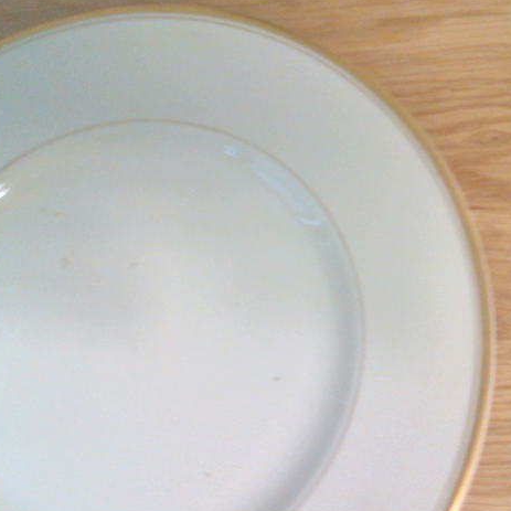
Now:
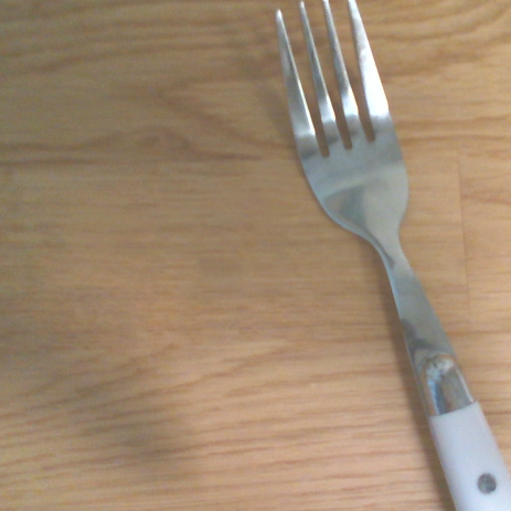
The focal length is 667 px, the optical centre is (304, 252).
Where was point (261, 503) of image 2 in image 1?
out of view
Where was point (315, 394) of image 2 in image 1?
out of view
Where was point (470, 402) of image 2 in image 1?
out of view
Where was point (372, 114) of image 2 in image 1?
out of view
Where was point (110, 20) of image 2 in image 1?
out of view
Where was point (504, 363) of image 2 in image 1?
out of view
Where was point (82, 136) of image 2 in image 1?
out of view
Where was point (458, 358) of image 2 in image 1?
out of view
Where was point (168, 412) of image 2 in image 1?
out of view
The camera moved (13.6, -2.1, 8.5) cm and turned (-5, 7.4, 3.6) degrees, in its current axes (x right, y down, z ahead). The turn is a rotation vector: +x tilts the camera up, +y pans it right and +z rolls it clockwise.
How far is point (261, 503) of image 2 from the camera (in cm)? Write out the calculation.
In image 1: out of view, so can't triangulate
Depth by eye ≈ 17.3 cm
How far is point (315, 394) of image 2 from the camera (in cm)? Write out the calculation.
In image 1: out of view, so can't triangulate
Depth by eye ≈ 17.7 cm
